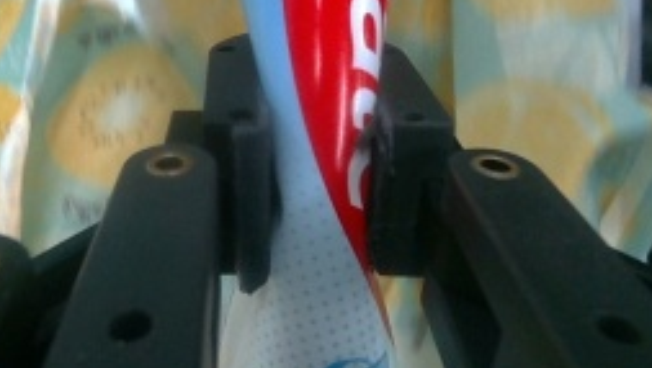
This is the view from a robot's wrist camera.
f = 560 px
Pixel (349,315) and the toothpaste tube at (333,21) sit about 0.047 m from each other.
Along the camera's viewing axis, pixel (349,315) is 0.092 m out.
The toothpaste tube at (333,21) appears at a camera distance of 0.087 m.
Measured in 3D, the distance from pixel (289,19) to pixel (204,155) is 0.026 m.
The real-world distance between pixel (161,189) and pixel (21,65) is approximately 0.134 m.
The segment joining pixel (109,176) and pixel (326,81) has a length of 0.105 m.
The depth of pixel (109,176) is 0.168 m.
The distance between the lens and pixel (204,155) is 0.081 m.
